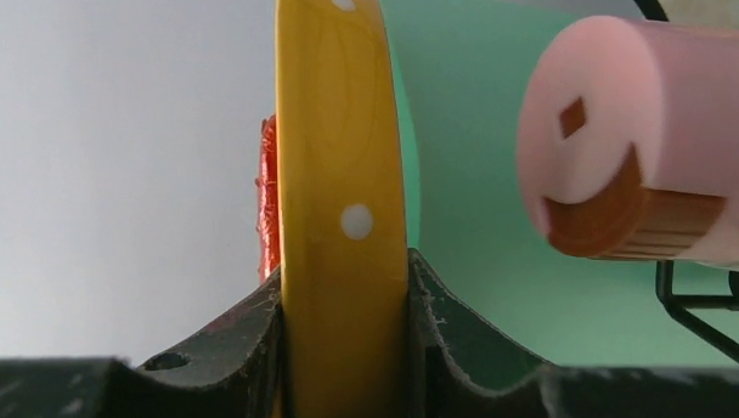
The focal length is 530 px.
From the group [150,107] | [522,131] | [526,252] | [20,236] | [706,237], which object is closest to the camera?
[706,237]

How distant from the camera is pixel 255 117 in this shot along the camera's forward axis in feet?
1.518

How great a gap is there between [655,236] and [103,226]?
497 millimetres

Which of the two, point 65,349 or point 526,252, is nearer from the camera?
point 526,252

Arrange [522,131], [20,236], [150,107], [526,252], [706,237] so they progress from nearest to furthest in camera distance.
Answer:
[706,237] < [522,131] < [526,252] < [150,107] < [20,236]

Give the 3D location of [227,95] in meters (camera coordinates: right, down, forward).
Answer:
(-0.122, -0.098, 0.448)

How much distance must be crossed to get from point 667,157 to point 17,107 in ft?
1.581

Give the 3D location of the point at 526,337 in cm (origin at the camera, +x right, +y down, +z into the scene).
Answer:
(5.7, 4.6, 19.0)

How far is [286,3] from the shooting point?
0.344 ft

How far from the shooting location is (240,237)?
521 mm

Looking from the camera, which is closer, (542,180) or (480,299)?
(542,180)

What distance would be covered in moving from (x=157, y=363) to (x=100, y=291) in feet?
1.674

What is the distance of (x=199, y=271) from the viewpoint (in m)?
0.533

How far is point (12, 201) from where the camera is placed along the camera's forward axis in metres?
0.459

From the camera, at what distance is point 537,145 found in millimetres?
113

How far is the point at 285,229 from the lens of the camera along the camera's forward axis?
0.098m

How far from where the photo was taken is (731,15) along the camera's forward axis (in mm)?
341

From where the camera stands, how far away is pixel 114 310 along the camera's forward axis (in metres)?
0.535

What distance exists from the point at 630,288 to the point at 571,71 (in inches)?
4.67

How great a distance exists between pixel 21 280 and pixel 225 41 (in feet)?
0.995

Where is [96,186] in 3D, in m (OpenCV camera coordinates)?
(-0.244, -0.020, 0.468)

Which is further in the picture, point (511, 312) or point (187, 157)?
point (187, 157)

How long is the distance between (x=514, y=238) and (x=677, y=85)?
94mm
